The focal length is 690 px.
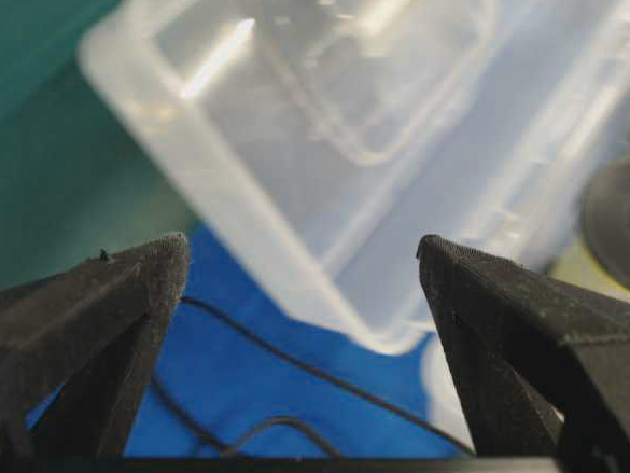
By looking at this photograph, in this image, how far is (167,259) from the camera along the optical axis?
0.491ft

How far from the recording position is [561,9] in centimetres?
45.4

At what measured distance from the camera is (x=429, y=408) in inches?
13.42

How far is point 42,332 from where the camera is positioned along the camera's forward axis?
9.6 cm

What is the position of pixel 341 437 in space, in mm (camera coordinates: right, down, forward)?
(13, 98, 337)

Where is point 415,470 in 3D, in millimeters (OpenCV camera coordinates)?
(12, 28, 83)

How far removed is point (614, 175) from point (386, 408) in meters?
0.152

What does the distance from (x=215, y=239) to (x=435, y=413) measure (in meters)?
0.156

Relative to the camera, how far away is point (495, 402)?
5.11 inches

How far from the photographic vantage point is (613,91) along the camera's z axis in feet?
1.185

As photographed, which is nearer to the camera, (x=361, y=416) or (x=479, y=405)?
(x=479, y=405)

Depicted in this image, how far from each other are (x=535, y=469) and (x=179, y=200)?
31.2cm

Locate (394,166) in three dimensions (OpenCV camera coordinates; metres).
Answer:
(0.045, -0.040, 0.389)

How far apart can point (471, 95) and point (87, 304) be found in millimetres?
347

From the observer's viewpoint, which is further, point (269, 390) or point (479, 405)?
point (269, 390)

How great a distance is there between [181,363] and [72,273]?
23.8 centimetres

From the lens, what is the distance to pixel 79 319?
4.16 inches

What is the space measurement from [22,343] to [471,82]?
1.212 feet

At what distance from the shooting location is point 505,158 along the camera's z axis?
0.360 m

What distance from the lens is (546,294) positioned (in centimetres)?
11.5
